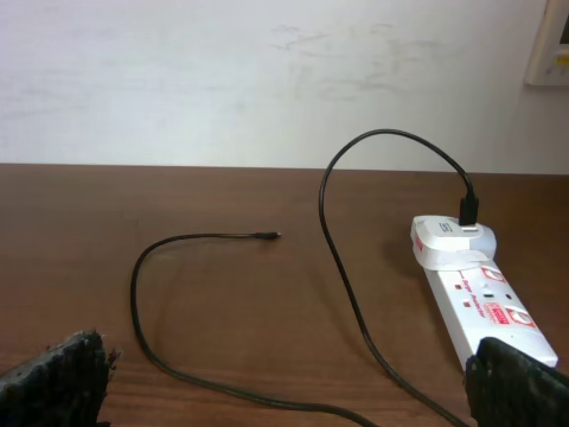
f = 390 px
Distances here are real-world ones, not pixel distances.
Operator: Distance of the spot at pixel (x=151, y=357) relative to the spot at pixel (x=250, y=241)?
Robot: 17.7 cm.
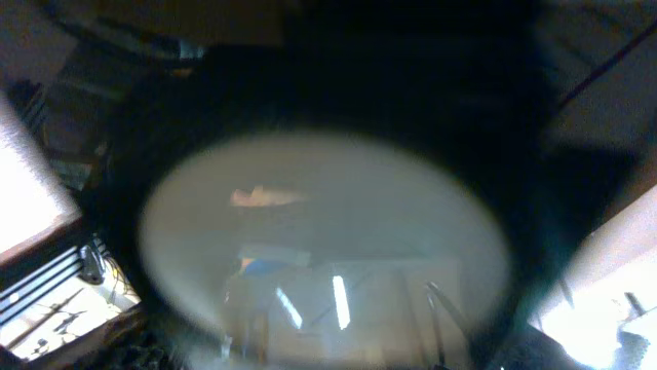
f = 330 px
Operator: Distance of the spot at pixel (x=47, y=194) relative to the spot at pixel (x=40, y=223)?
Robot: 3.6 cm.
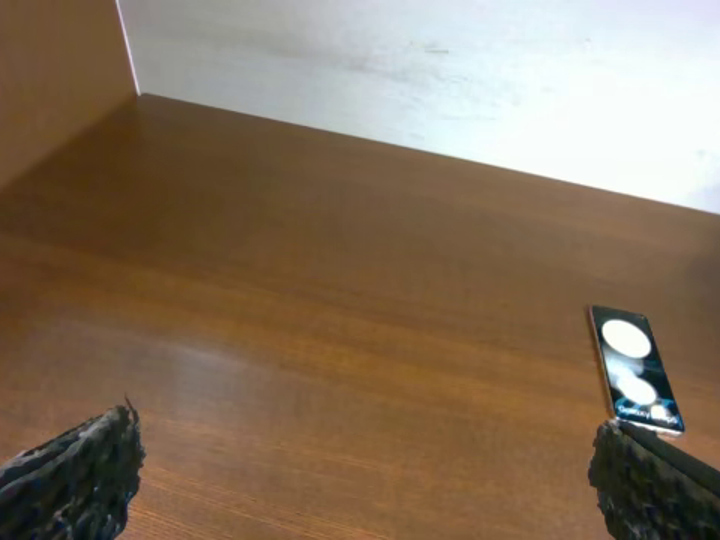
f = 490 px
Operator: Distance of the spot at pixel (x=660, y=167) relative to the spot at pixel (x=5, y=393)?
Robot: 92.6 cm.
